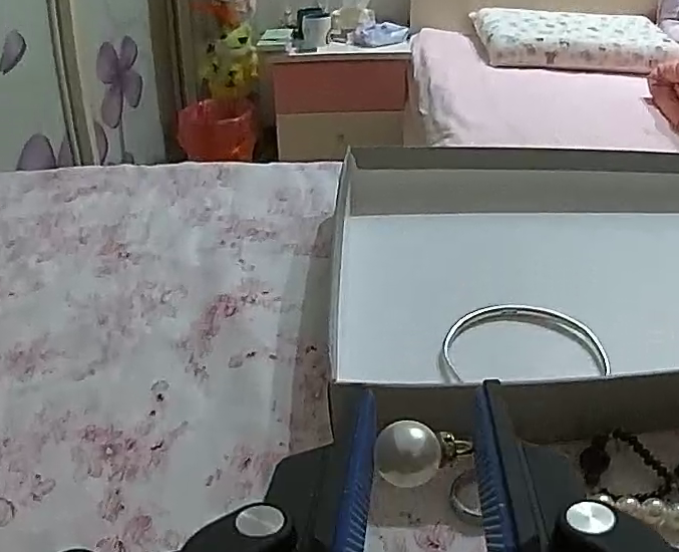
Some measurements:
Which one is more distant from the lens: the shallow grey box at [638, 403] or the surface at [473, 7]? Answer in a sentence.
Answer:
From the camera's viewpoint, the farther of the shallow grey box at [638, 403] and the surface at [473, 7] is the surface at [473, 7].
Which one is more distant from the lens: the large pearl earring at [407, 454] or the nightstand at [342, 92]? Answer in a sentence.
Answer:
From the camera's viewpoint, the farther of the large pearl earring at [407, 454] and the nightstand at [342, 92] is the nightstand.
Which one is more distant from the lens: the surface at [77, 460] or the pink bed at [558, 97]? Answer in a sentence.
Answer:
From the camera's viewpoint, the farther of the surface at [77, 460] and the pink bed at [558, 97] is the pink bed at [558, 97].
